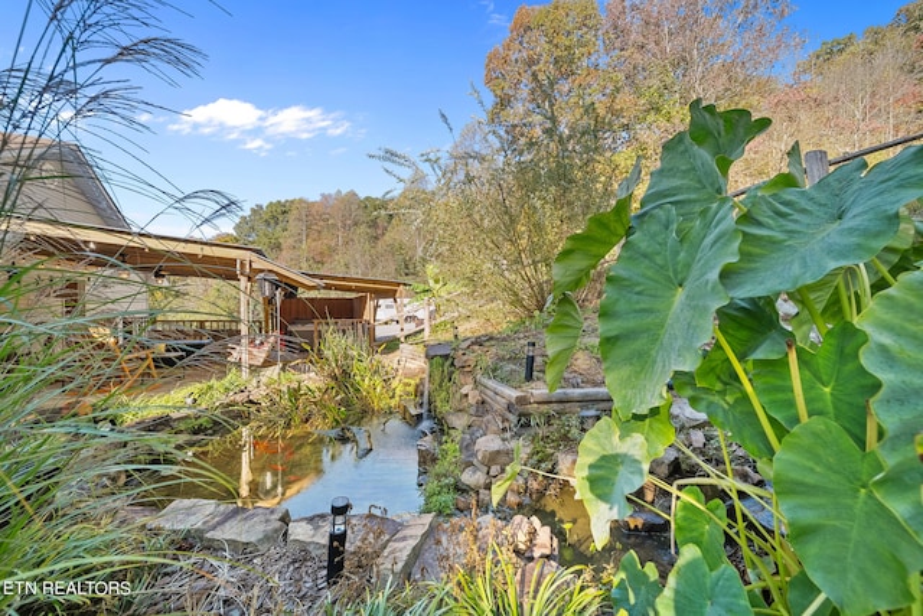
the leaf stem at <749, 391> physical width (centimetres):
2
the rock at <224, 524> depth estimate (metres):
2.46
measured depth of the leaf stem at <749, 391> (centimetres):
119
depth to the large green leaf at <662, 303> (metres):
1.18
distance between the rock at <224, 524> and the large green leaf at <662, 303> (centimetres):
243
